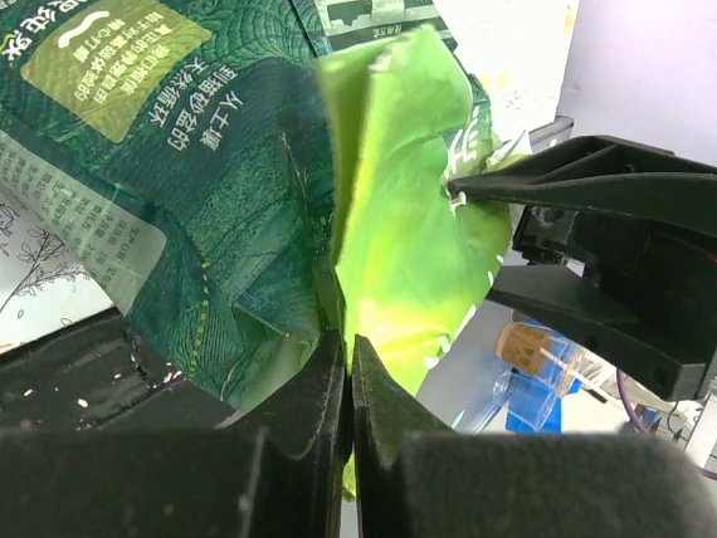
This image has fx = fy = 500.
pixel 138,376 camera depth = 29 centimeters.
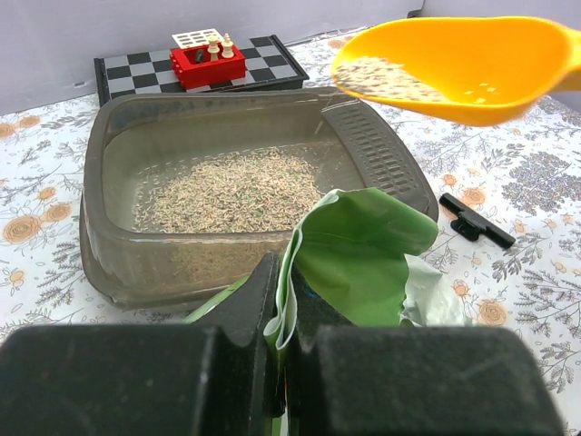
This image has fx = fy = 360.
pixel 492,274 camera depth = 40 centimeters.
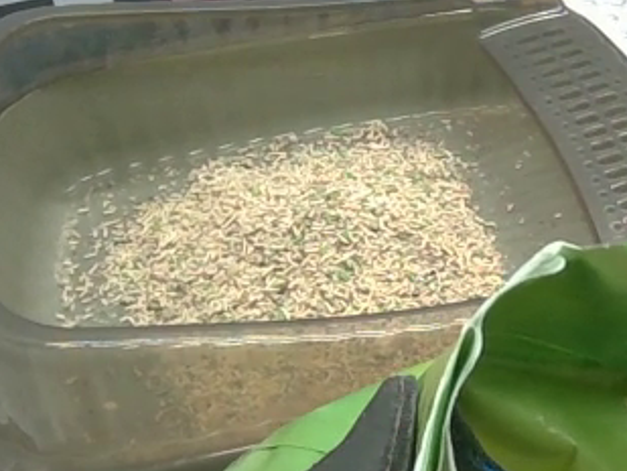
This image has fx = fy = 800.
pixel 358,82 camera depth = 49 centimeters.
